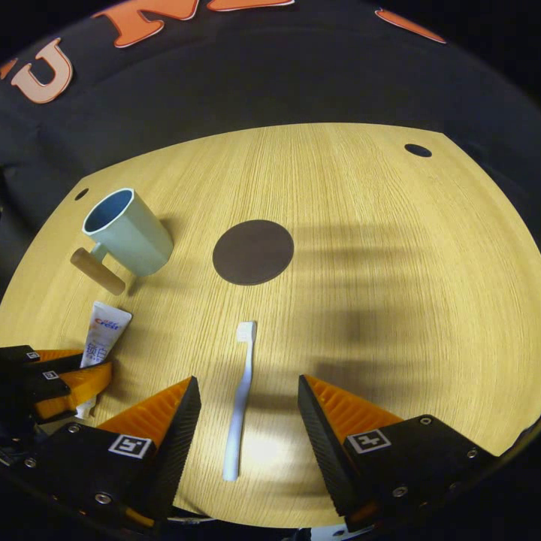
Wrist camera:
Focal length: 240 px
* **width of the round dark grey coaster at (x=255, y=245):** 0.093 m
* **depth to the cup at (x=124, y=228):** 0.231 m
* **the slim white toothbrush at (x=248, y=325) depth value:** 0.222 m
